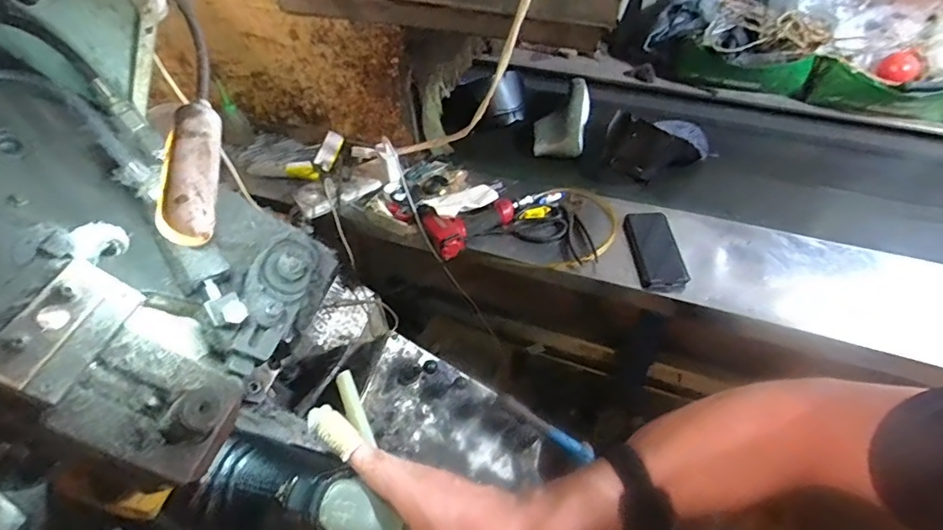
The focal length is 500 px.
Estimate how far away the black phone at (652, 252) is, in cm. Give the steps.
Opposite edges: (638, 213), (669, 292)
Real size parallel to the image plane ≈ 16.8 cm
Apparent size = sqrt((669 - 638)^2 + (292 - 213)^2) = 85 px
Distance from the camera = focal length * real size / apparent size = 500 * 16.8 / 85 = 98.8 cm
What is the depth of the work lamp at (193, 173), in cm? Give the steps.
Opposite edges: (195, 100), (183, 246)
Real size parallel to the image plane ≈ 7.1 cm
Apparent size = sqrt((195 - 183)^2 + (246 - 100)^2) = 146 px
Distance from the camera = focal length * real size / apparent size = 500 * 7.1 / 146 = 24.3 cm
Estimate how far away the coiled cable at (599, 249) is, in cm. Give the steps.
Opposite edges: (573, 187), (573, 269)
Real size parallel to the image plane ≈ 17.3 cm
Apparent size = 269 - 187 = 82 px
Distance from the camera = focal length * real size / apparent size = 500 * 17.3 / 82 = 105.5 cm
